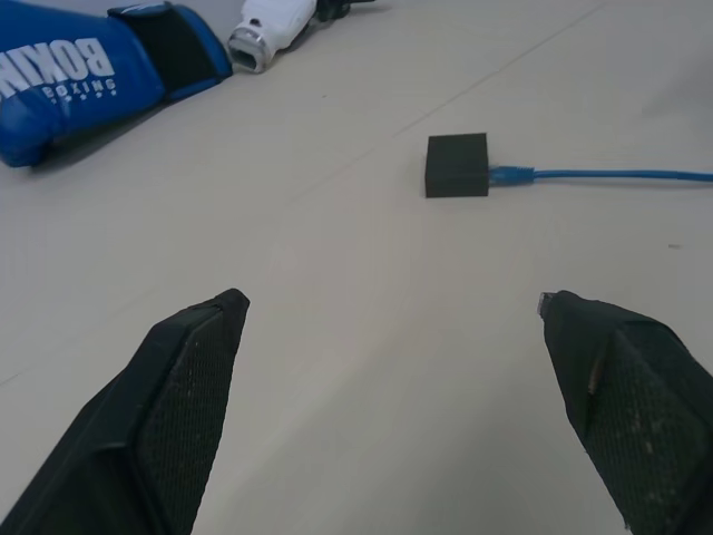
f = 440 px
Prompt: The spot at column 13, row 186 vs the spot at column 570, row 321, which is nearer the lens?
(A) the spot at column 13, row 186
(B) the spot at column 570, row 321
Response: B

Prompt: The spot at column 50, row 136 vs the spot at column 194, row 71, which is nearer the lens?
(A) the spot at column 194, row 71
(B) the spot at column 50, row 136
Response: B

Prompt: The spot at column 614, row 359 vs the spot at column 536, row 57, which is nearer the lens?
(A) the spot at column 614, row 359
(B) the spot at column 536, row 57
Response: A

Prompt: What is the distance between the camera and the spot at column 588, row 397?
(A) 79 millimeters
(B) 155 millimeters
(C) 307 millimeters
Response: A

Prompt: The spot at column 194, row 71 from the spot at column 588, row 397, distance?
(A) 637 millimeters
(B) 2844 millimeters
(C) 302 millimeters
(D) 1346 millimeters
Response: A

